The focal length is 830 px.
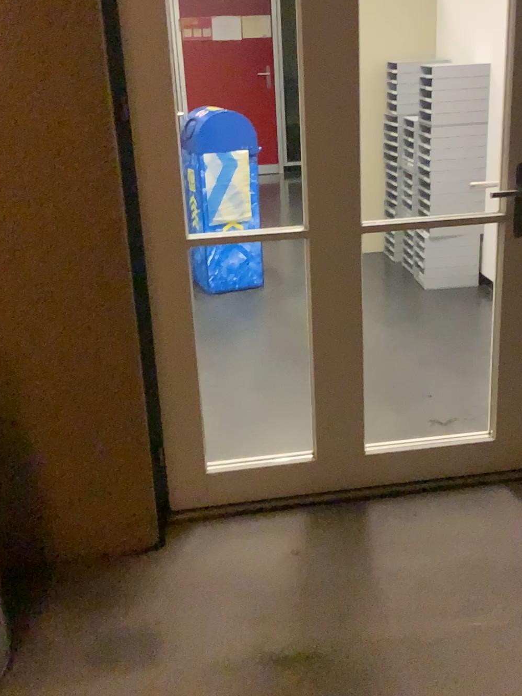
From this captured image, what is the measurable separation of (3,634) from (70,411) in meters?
0.61

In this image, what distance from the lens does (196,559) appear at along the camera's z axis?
8.39ft

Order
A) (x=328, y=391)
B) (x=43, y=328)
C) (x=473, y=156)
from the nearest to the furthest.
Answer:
(x=43, y=328) < (x=328, y=391) < (x=473, y=156)

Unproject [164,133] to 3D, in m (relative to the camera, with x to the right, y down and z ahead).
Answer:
(-0.28, -0.62, 2.39)

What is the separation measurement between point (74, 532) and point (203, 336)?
5.57ft

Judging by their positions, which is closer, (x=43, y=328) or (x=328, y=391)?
(x=43, y=328)

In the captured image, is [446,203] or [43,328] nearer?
[43,328]

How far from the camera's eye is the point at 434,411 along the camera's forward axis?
9.93 ft

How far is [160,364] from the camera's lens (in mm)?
2653

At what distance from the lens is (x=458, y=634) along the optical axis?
217 centimetres

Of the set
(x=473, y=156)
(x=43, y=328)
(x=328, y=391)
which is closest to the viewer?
(x=43, y=328)

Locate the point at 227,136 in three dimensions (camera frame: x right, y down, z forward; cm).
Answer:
(-20, -124, 488)

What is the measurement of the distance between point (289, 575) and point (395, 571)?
306 millimetres

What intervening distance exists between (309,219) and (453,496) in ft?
3.48

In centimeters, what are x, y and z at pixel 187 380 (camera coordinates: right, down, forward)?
(-23, 10, 269)

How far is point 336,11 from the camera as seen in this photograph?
2248mm

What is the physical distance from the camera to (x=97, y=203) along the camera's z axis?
225 centimetres

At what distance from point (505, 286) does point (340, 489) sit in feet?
2.83

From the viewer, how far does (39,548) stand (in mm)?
2598

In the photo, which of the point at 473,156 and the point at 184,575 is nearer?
the point at 184,575

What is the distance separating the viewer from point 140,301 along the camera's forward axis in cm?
253

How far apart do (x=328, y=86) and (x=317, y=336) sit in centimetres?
76

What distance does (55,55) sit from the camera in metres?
2.08
